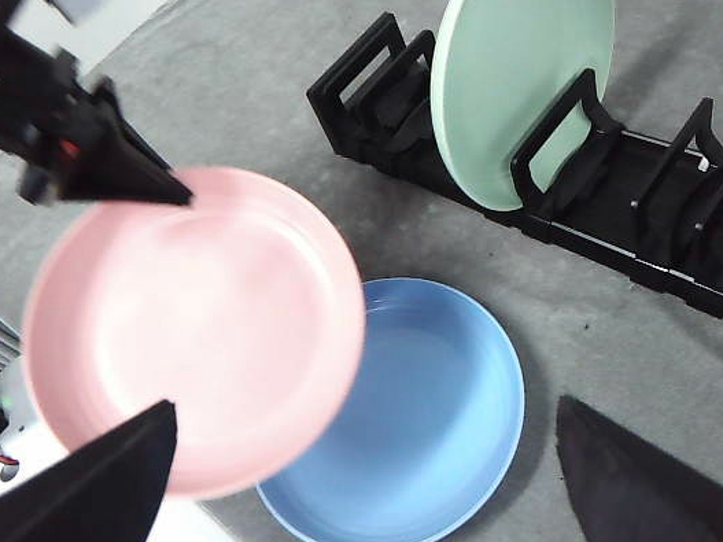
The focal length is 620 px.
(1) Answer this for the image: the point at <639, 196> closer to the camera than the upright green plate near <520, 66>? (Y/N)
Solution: Y
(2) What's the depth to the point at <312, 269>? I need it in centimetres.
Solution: 39.4cm
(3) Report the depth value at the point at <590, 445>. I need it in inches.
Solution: 4.1in
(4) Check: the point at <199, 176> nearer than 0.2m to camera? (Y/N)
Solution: N
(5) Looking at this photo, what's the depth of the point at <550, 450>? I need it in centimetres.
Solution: 39.5cm
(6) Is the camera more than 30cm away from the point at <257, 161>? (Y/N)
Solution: Y
